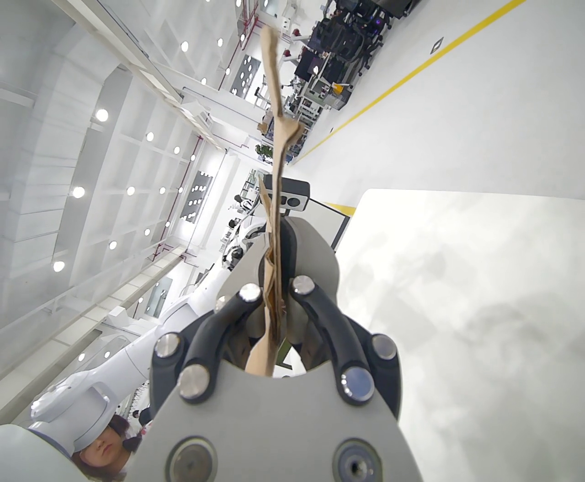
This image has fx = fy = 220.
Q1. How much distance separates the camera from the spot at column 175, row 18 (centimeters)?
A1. 422.4 centimeters

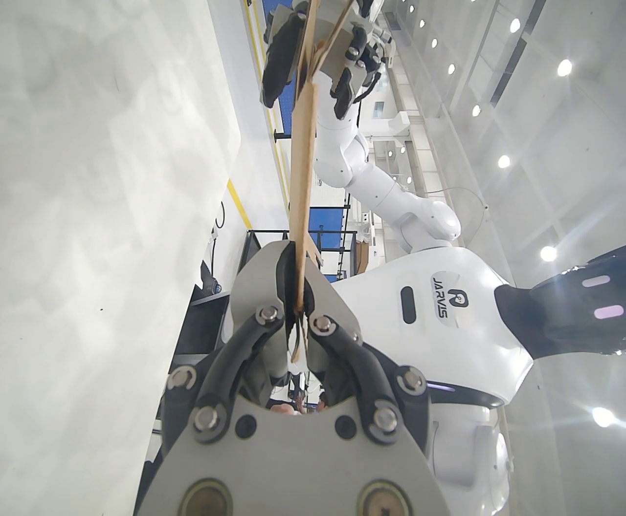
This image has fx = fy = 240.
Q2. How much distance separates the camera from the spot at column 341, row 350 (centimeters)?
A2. 7.7 centimeters

